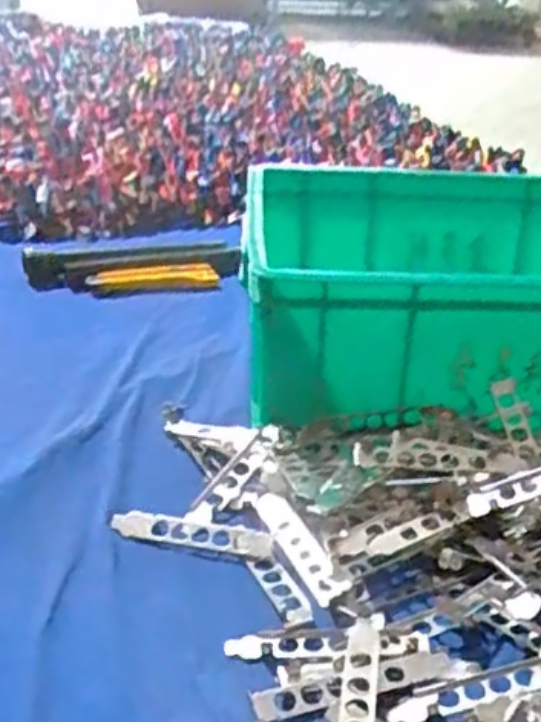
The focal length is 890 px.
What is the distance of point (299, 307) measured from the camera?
2.281 ft

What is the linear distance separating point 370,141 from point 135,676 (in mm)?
1274

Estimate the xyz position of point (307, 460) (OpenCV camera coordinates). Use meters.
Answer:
(0.028, 0.076, 0.675)

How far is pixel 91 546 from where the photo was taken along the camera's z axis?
60.4 cm

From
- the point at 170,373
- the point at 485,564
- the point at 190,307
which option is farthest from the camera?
the point at 190,307

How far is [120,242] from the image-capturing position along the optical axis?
1.177m

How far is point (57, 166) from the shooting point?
57.68 inches

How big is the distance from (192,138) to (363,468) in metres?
1.050

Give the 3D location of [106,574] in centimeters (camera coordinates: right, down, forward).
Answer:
(-10.9, 14.2, 58.4)

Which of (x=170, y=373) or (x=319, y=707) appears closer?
(x=319, y=707)

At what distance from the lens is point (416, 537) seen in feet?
1.923

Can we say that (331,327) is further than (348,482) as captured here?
Yes

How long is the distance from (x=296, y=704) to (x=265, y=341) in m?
0.337

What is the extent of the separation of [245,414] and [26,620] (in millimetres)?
299

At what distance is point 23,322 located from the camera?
939mm

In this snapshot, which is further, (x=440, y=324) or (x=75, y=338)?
(x=75, y=338)

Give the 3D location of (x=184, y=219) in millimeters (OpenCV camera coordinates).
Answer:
(-117, -190, 1279)

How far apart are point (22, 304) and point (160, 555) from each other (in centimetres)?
46.3

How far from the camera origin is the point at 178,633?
20.68 inches

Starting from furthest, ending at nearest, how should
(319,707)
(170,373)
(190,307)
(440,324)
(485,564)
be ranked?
(190,307) > (170,373) > (440,324) > (485,564) > (319,707)

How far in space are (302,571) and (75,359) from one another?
378 millimetres

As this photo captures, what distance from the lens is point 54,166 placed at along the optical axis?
4.808ft

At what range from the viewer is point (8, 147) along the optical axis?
144.9 cm
